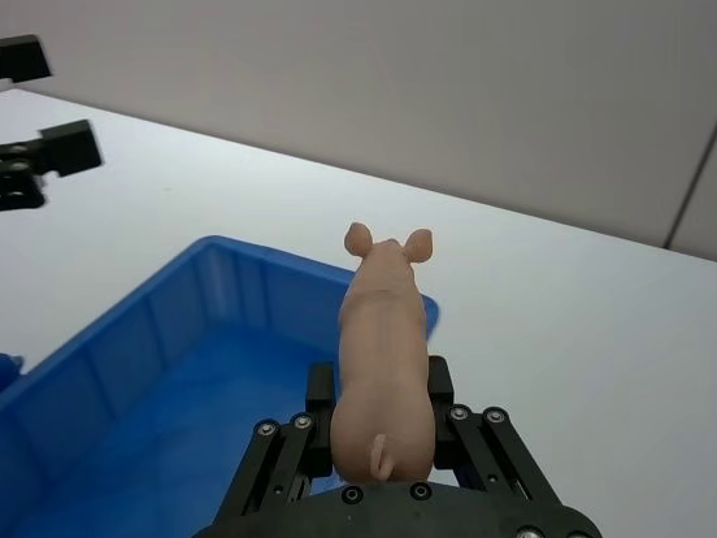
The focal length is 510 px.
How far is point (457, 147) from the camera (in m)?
0.536
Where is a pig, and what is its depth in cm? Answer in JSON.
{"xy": [379, 348], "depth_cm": 14.9}
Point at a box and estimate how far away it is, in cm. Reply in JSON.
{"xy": [273, 269], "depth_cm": 34.7}
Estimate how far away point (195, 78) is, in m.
0.637
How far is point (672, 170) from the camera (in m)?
0.454
